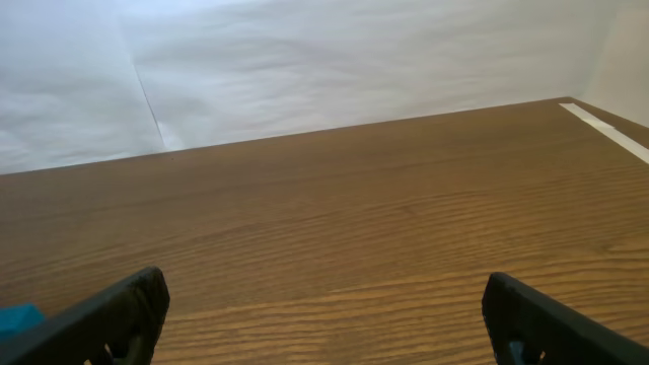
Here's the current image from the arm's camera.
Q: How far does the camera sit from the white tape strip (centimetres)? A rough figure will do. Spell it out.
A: Forty-nine centimetres.
